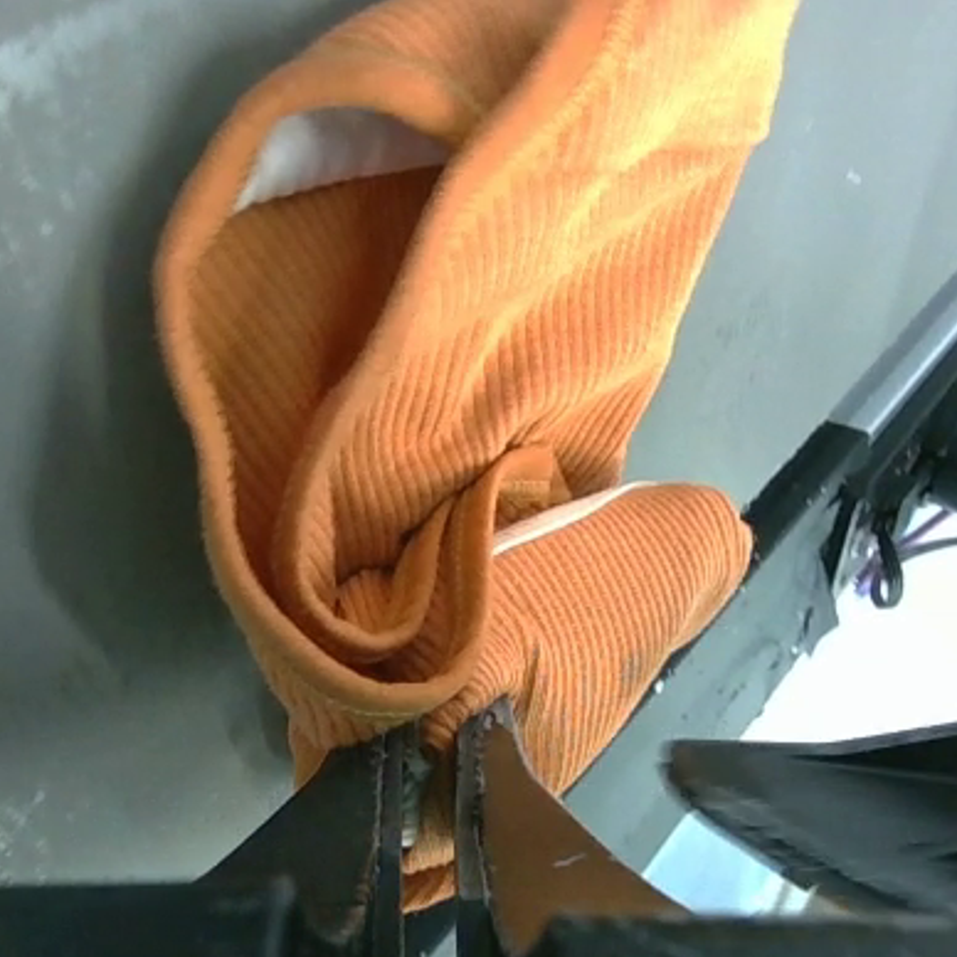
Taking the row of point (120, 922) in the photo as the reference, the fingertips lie above it.
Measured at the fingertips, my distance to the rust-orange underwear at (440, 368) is 5.7 centimetres.
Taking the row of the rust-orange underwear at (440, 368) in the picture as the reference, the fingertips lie below it.
